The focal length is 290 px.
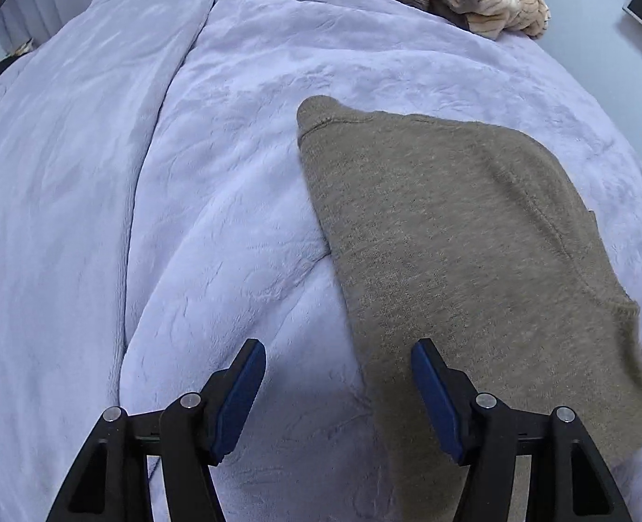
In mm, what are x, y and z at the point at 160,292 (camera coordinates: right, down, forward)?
(-95, 18, 150)

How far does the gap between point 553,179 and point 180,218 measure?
0.911 ft

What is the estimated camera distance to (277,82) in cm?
20.3

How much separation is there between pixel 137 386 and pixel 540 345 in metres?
0.242

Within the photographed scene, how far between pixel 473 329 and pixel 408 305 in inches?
1.60

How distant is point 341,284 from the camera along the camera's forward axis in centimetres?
15.3

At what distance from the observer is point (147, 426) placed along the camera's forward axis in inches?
2.60

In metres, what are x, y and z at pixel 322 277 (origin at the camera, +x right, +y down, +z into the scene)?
(0.001, 0.009, 0.161)

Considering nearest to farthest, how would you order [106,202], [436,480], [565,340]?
[436,480], [565,340], [106,202]

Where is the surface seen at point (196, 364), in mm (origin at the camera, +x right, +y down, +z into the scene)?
(-69, 55, 138)

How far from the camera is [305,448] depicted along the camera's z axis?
12.9 cm

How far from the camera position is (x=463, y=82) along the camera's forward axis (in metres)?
0.214

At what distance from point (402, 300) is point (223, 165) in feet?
0.474

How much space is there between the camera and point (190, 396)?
0.250 ft

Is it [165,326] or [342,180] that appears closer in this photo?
[165,326]

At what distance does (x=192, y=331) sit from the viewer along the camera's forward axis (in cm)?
14.4

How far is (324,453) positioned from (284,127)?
0.214m

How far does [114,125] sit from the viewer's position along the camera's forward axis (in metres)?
0.199

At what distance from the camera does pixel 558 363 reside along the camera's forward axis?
125mm

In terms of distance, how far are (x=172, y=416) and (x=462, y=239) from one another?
0.542 feet

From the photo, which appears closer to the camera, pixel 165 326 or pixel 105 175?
pixel 165 326

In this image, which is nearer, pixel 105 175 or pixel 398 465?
pixel 398 465

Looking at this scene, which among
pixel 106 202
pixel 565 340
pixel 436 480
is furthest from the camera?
pixel 106 202
